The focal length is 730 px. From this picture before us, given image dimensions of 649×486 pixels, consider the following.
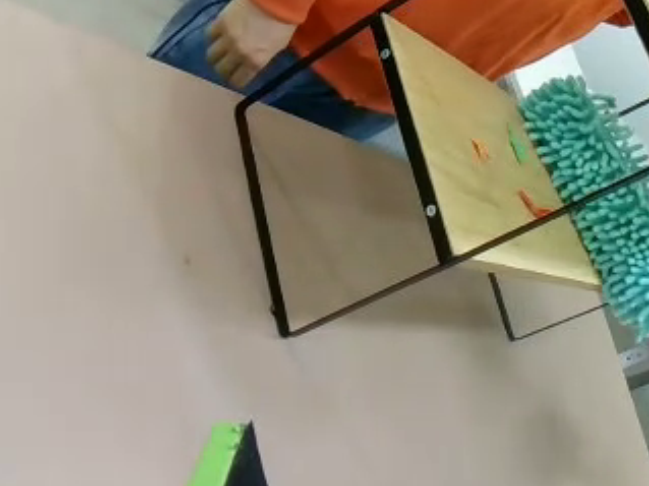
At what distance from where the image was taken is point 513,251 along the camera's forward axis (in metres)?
0.559

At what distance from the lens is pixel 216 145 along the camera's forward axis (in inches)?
24.06

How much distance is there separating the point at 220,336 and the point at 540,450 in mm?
464

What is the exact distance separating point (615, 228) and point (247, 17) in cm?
40.7

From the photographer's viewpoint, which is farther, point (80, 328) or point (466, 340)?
point (466, 340)

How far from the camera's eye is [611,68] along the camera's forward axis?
9.882ft

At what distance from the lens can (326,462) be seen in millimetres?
541

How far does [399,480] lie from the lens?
1.954 feet

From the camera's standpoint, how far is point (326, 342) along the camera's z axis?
0.606 m

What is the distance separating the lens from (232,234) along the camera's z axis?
0.579 meters

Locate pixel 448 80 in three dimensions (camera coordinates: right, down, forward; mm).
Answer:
(102, -138, 601)

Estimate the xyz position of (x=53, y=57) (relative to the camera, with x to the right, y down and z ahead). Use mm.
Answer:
(-202, -134, 507)

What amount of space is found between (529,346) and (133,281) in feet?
1.915

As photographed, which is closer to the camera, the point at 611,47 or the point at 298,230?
the point at 298,230

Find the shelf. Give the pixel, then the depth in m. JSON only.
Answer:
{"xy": [450, 139], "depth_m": 0.544}

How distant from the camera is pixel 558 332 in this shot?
99.9 centimetres

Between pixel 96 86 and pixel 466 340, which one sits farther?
pixel 466 340

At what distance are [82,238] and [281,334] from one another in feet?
0.588
